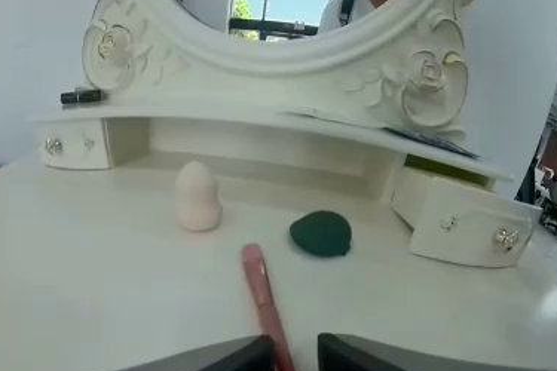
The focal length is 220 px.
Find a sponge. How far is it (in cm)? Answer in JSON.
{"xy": [199, 199], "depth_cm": 17.2}
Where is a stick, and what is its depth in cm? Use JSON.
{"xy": [266, 312], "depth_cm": 12.4}
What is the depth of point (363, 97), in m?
0.31
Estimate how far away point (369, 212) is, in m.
0.26
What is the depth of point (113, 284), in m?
0.12
